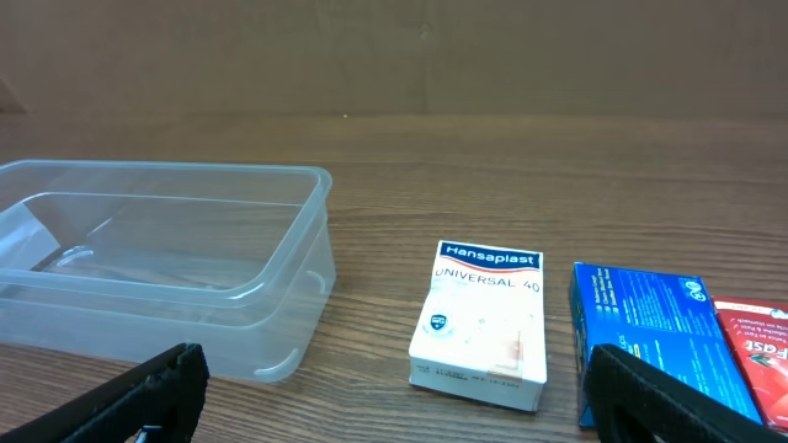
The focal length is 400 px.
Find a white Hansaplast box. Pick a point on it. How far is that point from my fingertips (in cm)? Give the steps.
Where the fingertips would meet: pixel (389, 366), depth ≈ 9.5 cm
White Hansaplast box: pixel (483, 323), depth ≈ 25.0 cm
Forward = object depth - fingertip depth = 25.0 - 9.5 = 15.5 cm
Right of the fingertips ≈ 5.8 cm
Down from the fingertips ≈ 3.0 cm
Straight-line distance = √(forward² + right² + down²) = √(15.5² + 5.8² + 3.0²) = 16.8 cm
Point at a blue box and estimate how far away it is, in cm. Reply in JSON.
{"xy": [659, 345], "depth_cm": 23.2}
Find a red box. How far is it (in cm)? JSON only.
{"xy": [754, 351], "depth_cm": 22.0}
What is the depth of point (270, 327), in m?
0.238
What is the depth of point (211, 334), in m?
0.236
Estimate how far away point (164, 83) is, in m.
0.693
